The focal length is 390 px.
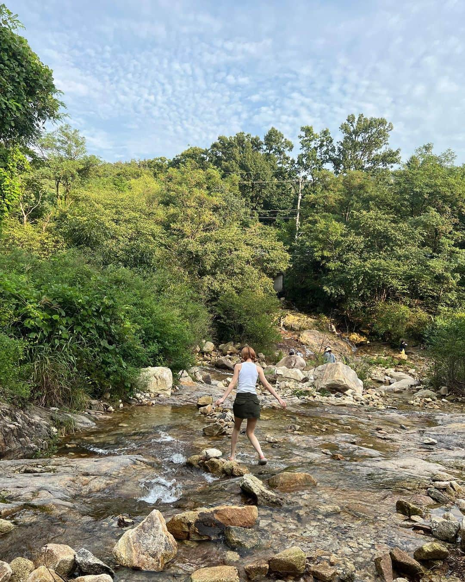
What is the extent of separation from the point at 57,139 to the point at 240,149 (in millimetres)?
23545

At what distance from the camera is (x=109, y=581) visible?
2516 millimetres

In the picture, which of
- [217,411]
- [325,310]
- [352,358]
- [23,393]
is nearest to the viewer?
[23,393]

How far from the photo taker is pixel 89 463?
5090 millimetres

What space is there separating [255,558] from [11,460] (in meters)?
3.63

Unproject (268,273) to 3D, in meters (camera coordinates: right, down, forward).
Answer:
(2.62, -1.22, 27.80)

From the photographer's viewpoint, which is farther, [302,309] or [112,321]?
[302,309]

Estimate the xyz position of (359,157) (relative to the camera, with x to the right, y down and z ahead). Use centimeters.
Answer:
(1481, -1561, 4509)

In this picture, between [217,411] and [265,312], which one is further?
[265,312]

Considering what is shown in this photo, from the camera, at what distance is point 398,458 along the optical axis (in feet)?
19.7

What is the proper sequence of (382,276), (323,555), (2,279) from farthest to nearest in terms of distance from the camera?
(382,276) > (2,279) > (323,555)

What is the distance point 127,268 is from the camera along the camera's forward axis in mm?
14250

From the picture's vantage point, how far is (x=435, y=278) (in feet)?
84.3

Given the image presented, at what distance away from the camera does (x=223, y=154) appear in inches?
1913

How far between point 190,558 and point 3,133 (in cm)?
1452

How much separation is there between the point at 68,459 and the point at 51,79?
12703 mm

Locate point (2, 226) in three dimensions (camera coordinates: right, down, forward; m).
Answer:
(-10.20, -2.85, 17.11)

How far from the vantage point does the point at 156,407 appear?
8992mm

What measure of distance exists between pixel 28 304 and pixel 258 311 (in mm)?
15626

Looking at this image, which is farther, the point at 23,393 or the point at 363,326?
the point at 363,326

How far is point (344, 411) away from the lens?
10.3m

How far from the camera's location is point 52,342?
290 inches

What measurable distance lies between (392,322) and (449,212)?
1028cm
